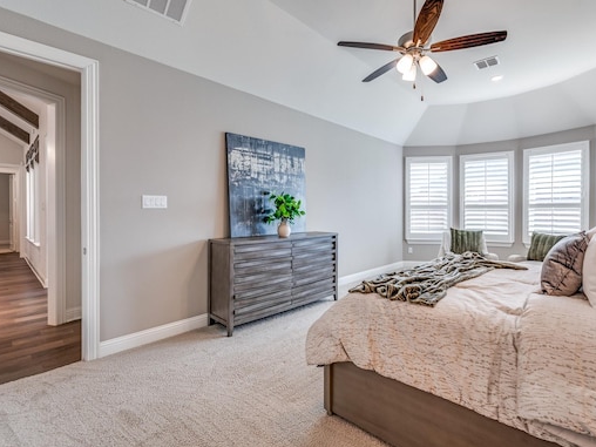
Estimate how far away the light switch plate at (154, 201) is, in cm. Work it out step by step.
Opposite edges: (141, 201), (167, 202)
Actual size ~ 24.4 cm
Size in the image = sqrt((167 - 141)**2 + (202 - 201)**2) = 26 px
Focal length ~ 310 px
Depth = focal length * actual size / size in the image = 310 * 24.4 / 26 = 290.9 cm
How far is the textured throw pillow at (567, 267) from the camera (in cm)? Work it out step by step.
Opposite edges: (568, 235), (558, 296)
Actual size ~ 33.5 cm
Size in the image = sqrt((568 - 558)**2 + (296 - 235)**2) = 62 px
Depth = focal length * actual size / size in the image = 310 * 33.5 / 62 = 167.5 cm
